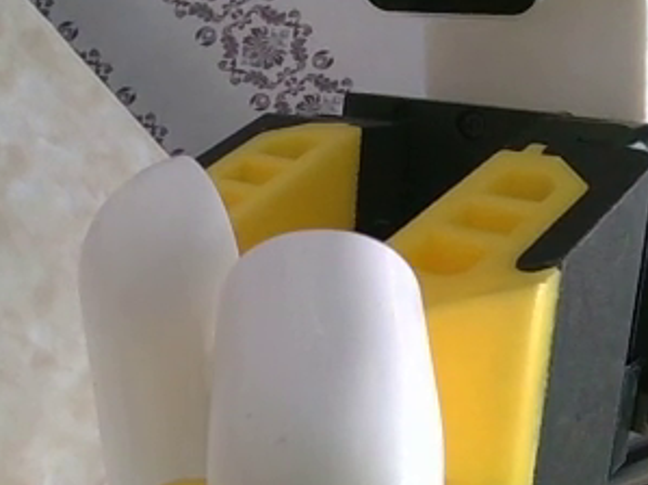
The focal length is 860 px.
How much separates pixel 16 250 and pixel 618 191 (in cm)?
33.4

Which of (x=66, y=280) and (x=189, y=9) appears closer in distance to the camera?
(x=66, y=280)

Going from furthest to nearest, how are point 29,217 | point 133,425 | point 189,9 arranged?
point 189,9, point 29,217, point 133,425

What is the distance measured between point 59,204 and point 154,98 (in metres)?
0.188

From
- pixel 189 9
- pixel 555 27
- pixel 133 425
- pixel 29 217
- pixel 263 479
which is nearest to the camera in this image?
pixel 263 479

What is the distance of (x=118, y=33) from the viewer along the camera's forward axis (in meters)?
0.585

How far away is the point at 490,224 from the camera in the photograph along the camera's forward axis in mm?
127

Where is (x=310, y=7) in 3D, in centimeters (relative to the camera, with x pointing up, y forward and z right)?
(15.6, 56.1, -0.9)

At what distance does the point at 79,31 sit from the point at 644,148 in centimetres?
51.5

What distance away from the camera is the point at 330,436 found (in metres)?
0.068

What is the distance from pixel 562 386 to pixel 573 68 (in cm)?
7.3

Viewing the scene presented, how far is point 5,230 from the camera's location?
402 millimetres

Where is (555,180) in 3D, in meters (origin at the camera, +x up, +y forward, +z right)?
(0.010, 0.133, 0.036)

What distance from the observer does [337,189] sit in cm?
16.0

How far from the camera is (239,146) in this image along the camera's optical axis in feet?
0.544

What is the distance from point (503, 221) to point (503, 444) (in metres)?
0.033

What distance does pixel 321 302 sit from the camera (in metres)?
0.076

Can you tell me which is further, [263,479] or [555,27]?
[555,27]

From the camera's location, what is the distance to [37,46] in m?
0.490

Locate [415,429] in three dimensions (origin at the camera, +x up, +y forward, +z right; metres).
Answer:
(-0.016, 0.072, 0.008)

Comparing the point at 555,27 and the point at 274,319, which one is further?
the point at 555,27

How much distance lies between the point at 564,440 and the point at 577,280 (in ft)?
0.081

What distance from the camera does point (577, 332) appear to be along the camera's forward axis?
120mm
